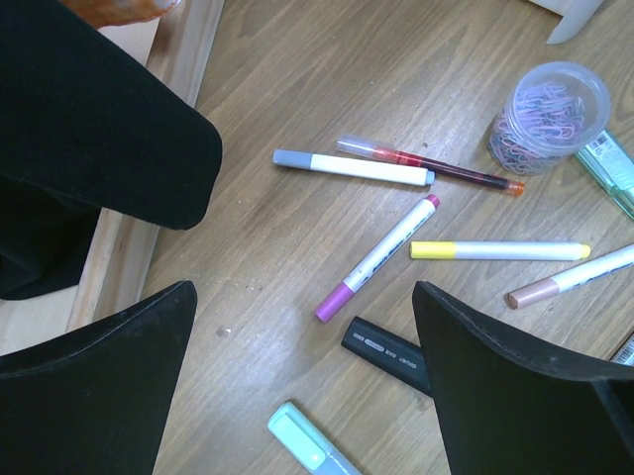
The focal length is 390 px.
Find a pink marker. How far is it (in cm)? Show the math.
Position in the image: (423, 210)
Edge pixels: (319, 318), (436, 196)
Apparent span = sqrt((436 - 319)^2 + (318 - 196)^2) = 169 px
Actual span: about 12.2 cm
Distance = focal length * actual span / apparent span = 390 * 12.2 / 169 = 28.2 cm
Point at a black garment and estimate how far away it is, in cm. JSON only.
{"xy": [97, 136], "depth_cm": 14.0}
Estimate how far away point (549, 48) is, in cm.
30.1
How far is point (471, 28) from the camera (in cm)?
31.0
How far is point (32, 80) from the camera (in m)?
0.114
